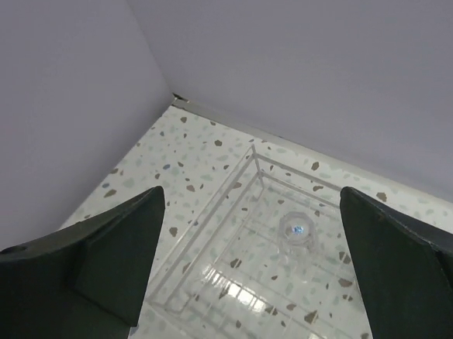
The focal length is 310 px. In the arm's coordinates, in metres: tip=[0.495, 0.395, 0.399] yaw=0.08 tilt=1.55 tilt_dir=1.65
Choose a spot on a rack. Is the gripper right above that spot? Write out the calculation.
Rack: at (203, 224)
Spot straight below the gripper: (292, 327)
Gap right in the picture: about -0.145 m
Gap up in the picture: about 0.167 m
Picture right, in the arm's axes = (cos(yaw), sin(yaw)) = (cos(0.08), sin(0.08)) = (0.997, 0.080)
Picture up, in the arm's axes = (-sin(yaw), cos(yaw)) = (-0.080, 0.997)
Move = gap right * picture right + gap up * picture up = -0.145 * (0.997, 0.080) + 0.167 * (-0.080, 0.997) = (-0.158, 0.155) m
Target = tip + move = (0.495, 0.395) + (-0.158, 0.155) = (0.337, 0.550) m
Length of the move = sqrt((-0.158)^2 + 0.155^2) = 0.221 m
Lined up (within 0.02 m)? 0.221 >= 0.02, so no
